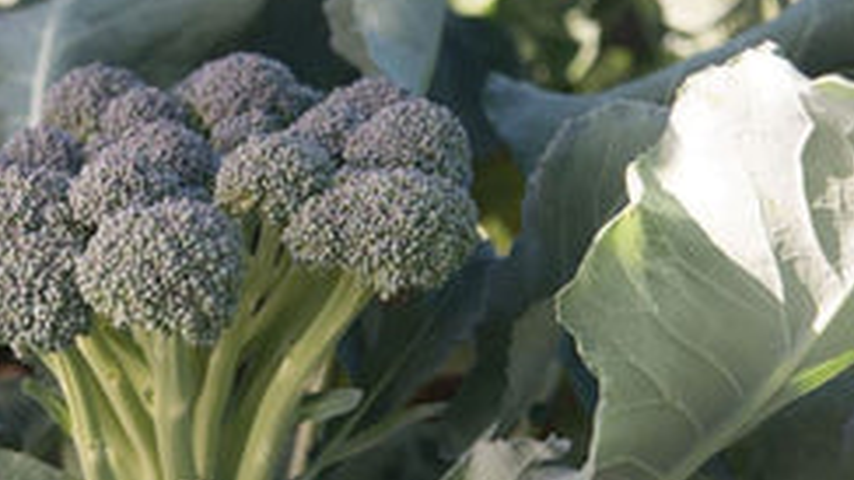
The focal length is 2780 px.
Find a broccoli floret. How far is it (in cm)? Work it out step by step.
Location: (386, 229)
Opposite edges: (288, 229), (474, 229)
Apparent span = 474 − 288 = 186 px
Real span ≈ 4.2 cm
Depth = focal length × real span / apparent span = 2780 × 4.2 / 186 = 62.8 cm
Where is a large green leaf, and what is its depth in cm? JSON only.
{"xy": [813, 240], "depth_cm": 59.8}
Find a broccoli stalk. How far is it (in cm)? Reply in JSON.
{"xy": [183, 327], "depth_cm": 61.5}
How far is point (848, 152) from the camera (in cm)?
58.5
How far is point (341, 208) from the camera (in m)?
0.629
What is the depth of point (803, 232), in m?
0.598
